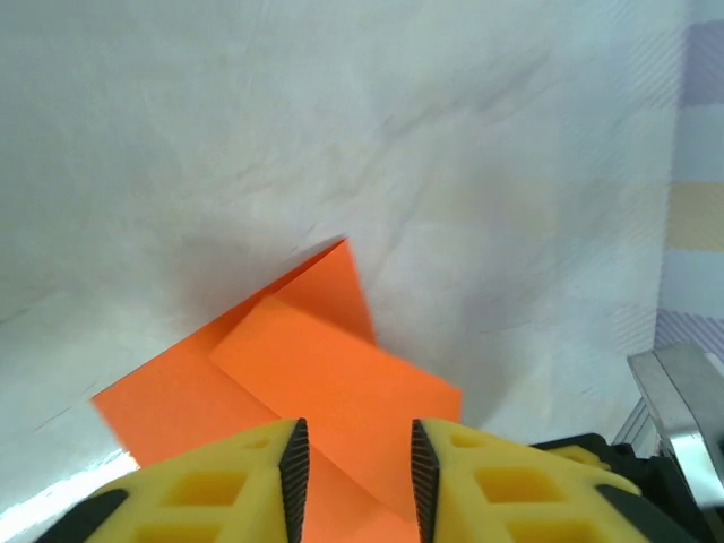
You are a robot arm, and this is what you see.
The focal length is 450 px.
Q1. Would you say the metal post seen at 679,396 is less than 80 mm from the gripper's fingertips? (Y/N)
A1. N

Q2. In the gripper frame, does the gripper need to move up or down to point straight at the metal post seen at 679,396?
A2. down

